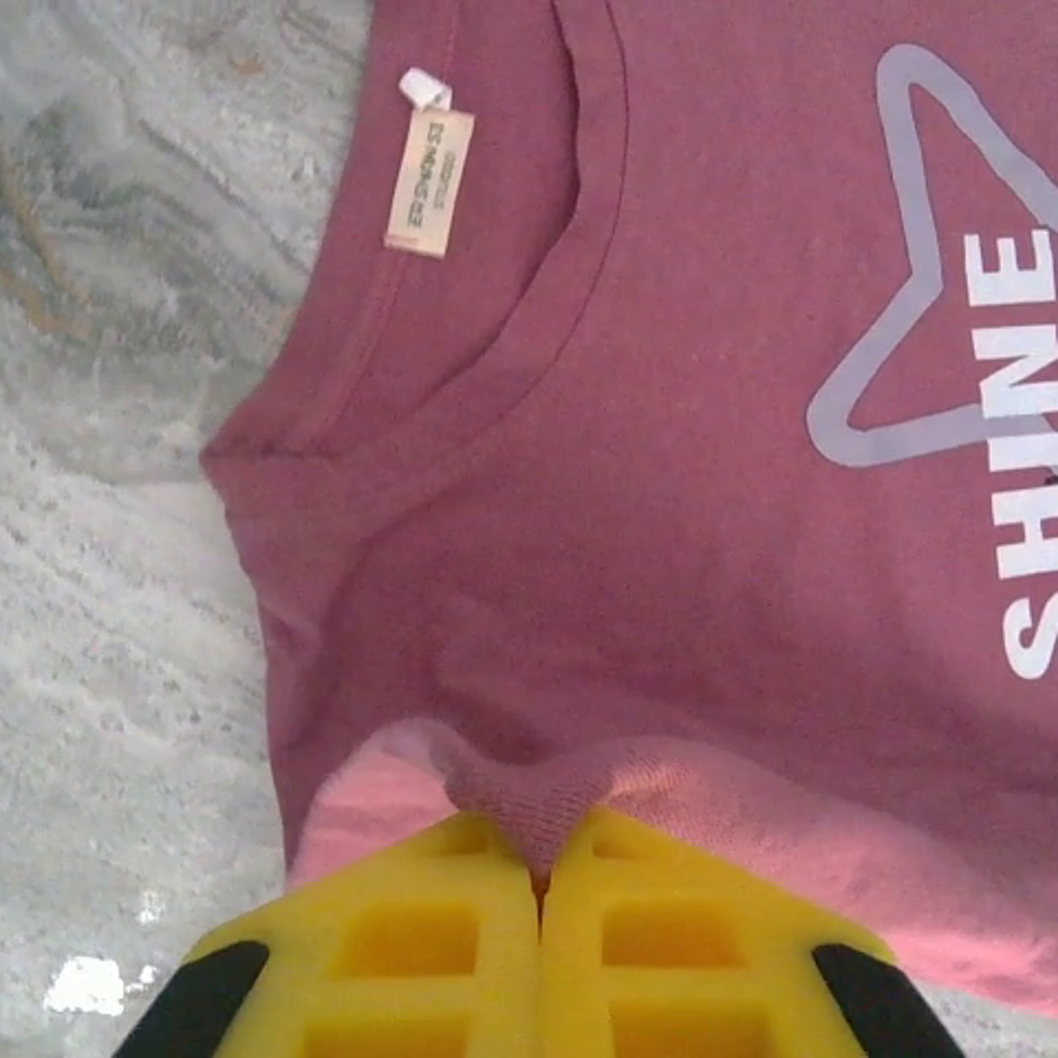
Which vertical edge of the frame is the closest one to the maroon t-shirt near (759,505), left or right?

Right

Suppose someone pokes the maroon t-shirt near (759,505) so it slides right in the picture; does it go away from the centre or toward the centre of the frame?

Away from the centre

